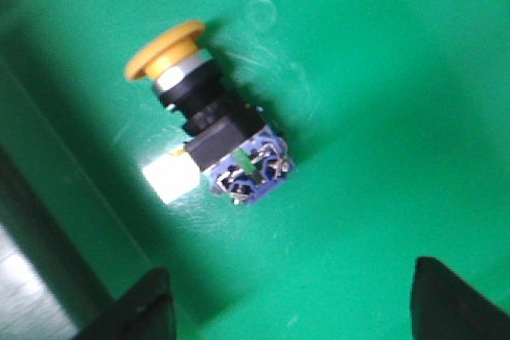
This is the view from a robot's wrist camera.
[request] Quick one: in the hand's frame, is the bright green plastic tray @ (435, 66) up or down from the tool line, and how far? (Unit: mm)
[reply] Shift 29 millimetres up.
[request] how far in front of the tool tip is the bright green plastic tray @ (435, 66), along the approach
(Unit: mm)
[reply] That'd be 139 millimetres.
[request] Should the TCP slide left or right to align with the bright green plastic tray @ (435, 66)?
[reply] The bright green plastic tray @ (435, 66)? right.
